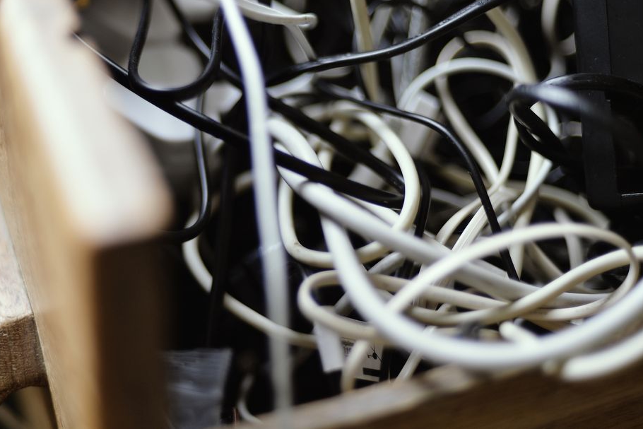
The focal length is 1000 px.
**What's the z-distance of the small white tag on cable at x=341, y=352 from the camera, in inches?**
About 12.9 inches.

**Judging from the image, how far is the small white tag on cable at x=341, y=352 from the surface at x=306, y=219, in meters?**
About 0.095 meters.

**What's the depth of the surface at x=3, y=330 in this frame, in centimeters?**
About 33.5 centimeters.

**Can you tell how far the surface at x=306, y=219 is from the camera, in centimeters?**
About 41.3 centimeters.

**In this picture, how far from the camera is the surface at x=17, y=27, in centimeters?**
About 26.8 centimeters.

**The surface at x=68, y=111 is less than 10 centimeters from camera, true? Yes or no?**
No.

